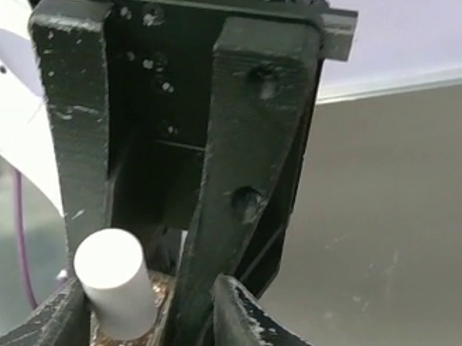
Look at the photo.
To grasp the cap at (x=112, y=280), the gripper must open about 1.6 centimetres.
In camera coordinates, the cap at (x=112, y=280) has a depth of 12.5 centimetres.
